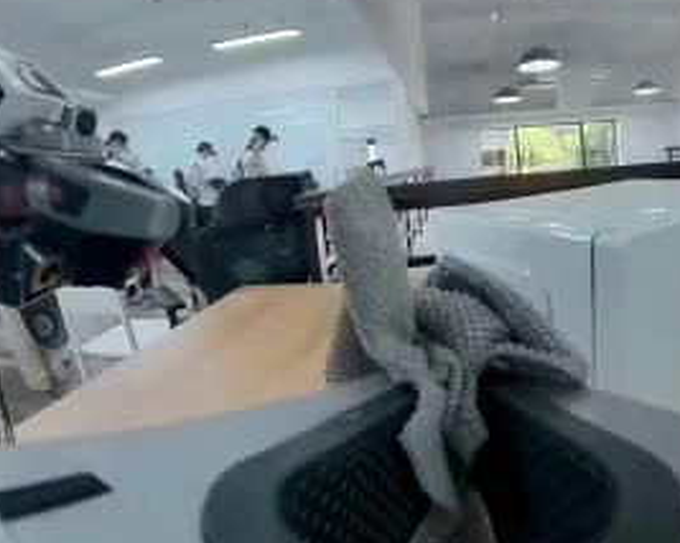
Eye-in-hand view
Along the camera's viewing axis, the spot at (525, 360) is 9.3 cm out.
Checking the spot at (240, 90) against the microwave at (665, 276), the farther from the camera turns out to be the spot at (240, 90).
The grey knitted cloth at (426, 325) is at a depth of 10.4 cm.
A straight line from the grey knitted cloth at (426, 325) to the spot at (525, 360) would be 2.8 cm long.
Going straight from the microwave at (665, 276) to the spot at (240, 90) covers 669.4 cm.
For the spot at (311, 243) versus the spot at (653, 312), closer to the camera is the spot at (653, 312).
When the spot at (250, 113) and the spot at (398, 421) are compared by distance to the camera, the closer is the spot at (398, 421).
